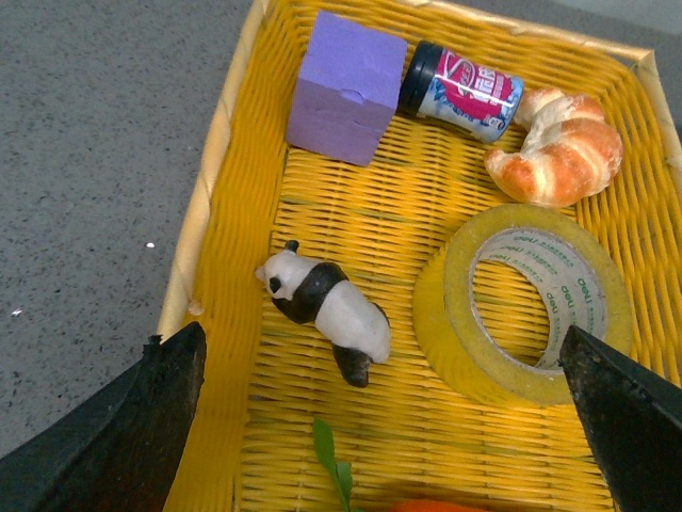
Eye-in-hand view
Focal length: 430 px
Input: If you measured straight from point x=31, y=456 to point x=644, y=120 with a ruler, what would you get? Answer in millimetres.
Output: approx. 375 mm
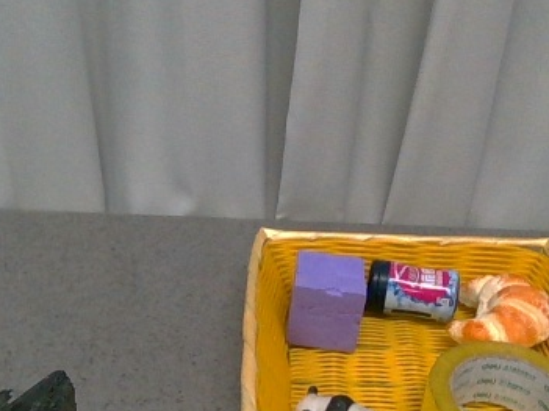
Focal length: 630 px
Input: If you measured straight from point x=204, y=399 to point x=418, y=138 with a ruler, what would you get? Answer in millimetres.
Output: approx. 374 mm
